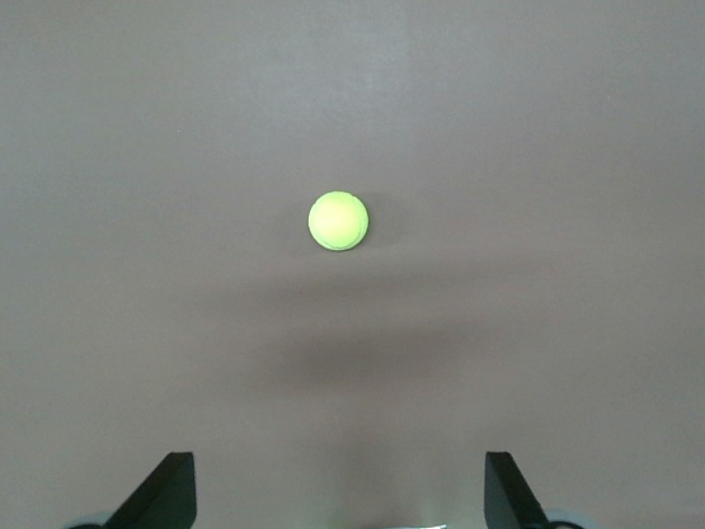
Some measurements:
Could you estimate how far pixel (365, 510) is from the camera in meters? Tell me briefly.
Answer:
Somewhere near 0.664 meters.
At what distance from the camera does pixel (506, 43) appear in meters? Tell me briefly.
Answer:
About 0.534 meters from the camera.
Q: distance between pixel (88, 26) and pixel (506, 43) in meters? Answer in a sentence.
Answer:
It's about 0.455 meters.
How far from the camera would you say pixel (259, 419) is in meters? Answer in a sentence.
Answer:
It's roughly 0.640 meters from the lens.
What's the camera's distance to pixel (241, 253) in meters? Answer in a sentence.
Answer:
The depth is 0.595 meters.
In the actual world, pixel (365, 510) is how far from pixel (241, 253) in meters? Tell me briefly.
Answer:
Estimated: 0.388 meters.
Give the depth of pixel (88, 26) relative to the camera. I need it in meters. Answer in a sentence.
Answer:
It's about 0.546 meters away.
